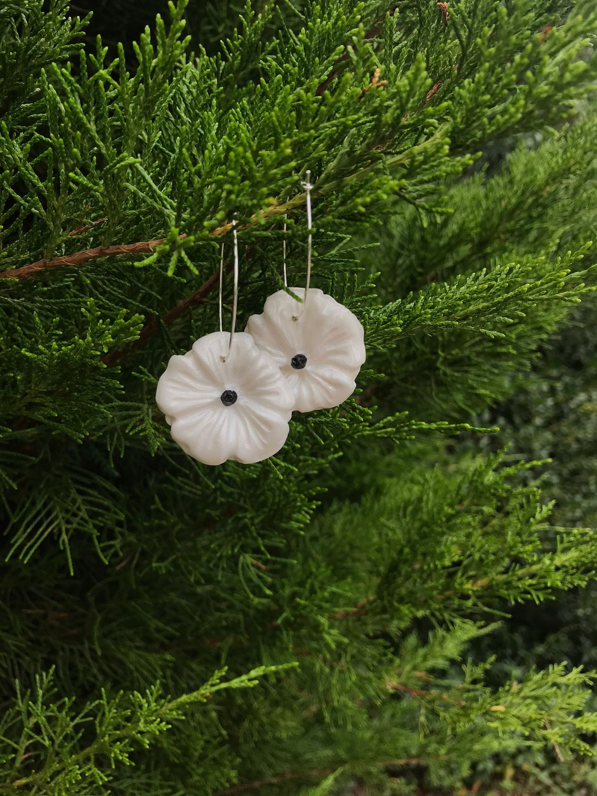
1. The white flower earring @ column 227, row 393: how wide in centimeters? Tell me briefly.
The width of the white flower earring @ column 227, row 393 is 3.0 cm.
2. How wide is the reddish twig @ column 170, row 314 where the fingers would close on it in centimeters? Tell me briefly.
The span of the reddish twig @ column 170, row 314 from edge to edge is 0.3 cm.
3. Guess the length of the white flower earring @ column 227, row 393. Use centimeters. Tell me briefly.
The real-world length of the white flower earring @ column 227, row 393 comes to approximately 5.4 cm.
